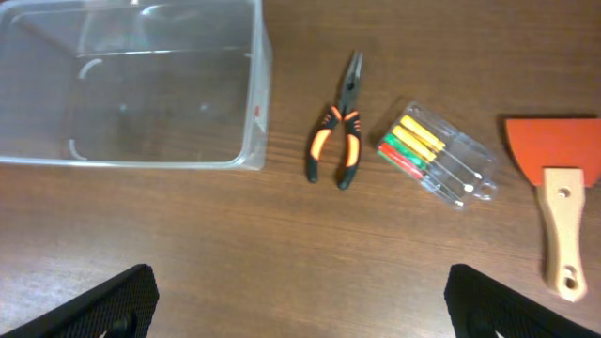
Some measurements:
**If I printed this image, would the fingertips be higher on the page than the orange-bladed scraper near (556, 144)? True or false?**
false

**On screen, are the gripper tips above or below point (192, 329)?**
above

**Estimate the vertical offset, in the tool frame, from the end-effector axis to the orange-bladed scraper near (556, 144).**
3.7 centimetres down

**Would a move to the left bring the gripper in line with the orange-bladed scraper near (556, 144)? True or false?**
false

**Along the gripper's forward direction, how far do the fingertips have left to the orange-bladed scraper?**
22.8 centimetres

